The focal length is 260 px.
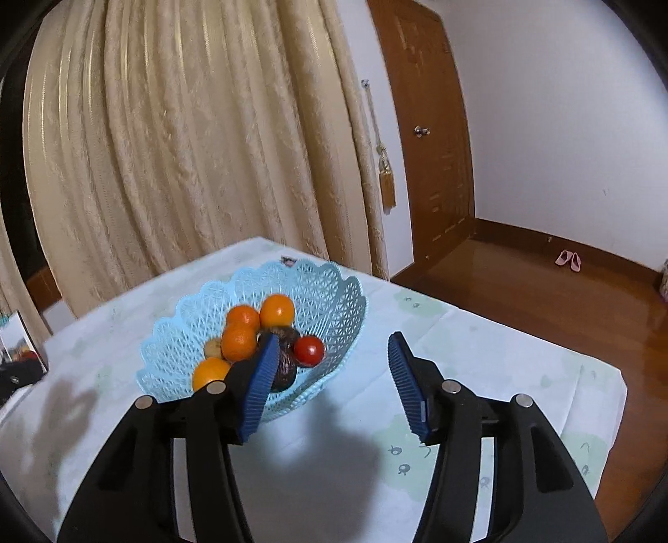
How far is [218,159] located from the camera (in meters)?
0.718

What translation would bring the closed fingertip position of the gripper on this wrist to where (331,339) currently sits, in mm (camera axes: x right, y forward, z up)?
(-1, 100, -24)

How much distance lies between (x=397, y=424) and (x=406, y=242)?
1446 mm

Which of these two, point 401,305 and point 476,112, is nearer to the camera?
point 401,305

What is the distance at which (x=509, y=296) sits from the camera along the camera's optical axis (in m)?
1.361

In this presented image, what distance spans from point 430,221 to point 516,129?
3.869 ft

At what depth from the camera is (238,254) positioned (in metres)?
0.529

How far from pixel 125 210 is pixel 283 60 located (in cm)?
72.3

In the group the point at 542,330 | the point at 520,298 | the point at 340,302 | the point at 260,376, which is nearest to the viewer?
the point at 260,376

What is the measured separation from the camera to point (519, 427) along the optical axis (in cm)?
4.9

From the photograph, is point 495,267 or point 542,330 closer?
point 542,330

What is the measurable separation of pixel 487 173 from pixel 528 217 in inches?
21.17

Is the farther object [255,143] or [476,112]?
[476,112]

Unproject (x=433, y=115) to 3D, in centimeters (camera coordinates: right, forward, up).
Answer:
(70.6, 141.7, 108.6)

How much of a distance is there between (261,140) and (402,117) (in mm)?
933

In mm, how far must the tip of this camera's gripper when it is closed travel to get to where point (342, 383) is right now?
85

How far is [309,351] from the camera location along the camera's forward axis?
20.8 cm

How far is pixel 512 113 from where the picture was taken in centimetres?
138.1

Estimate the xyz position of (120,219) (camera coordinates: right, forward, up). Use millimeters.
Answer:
(-638, 573, 165)

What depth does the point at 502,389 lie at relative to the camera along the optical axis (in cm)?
14.9

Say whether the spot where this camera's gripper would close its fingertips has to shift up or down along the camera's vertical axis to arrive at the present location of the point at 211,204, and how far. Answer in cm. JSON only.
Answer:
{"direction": "up", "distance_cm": 25.7}

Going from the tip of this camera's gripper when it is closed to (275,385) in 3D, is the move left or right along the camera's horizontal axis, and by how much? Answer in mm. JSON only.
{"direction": "left", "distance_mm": 45}

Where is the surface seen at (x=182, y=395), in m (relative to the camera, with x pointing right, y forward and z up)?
(-0.126, 0.173, -0.104)

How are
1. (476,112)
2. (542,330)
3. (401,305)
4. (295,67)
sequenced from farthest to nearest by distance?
(476,112), (542,330), (295,67), (401,305)

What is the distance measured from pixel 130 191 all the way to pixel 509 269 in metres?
2.187

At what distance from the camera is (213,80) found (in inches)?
23.41

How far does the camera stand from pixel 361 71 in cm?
98.3
